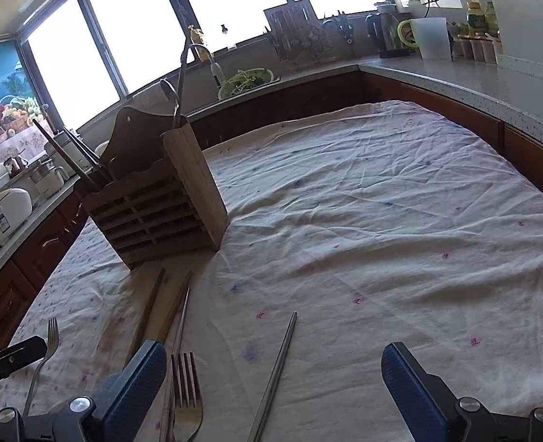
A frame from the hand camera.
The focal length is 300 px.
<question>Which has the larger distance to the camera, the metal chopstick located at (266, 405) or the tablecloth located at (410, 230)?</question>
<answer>the tablecloth</answer>
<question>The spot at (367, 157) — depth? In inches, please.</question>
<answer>15.3in</answer>
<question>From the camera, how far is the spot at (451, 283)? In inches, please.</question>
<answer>7.0in</answer>
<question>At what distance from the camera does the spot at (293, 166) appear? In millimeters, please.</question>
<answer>440mm</answer>
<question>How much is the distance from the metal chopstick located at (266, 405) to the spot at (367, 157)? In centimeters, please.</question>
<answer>33.8cm</answer>
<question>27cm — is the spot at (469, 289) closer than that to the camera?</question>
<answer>yes</answer>
